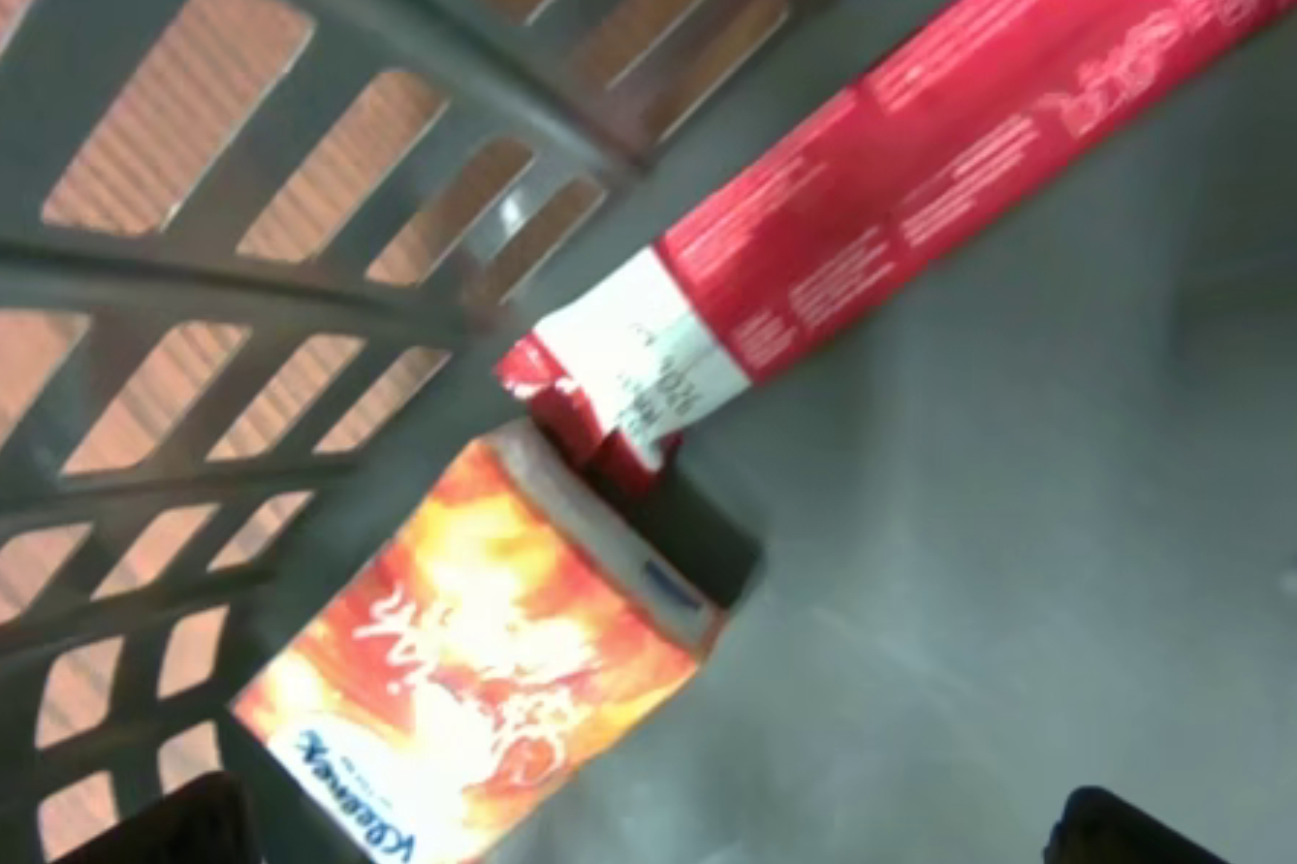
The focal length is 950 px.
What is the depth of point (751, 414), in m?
0.158
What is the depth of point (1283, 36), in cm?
13.1
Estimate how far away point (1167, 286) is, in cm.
13.9
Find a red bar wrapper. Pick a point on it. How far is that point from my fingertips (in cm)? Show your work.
Where the fingertips would meet: at (645, 838), depth ≈ 9.5 cm
Red bar wrapper: at (1045, 56), depth ≈ 13.7 cm
Forward = object depth - fingertip depth = 13.7 - 9.5 = 4.2 cm
Right of the fingertips ≈ 5.8 cm
Down from the fingertips ≈ -9.9 cm
Total distance = √(forward² + right² + down²) = √(4.2² + 5.8² + (-9.9)²) = 12.2 cm
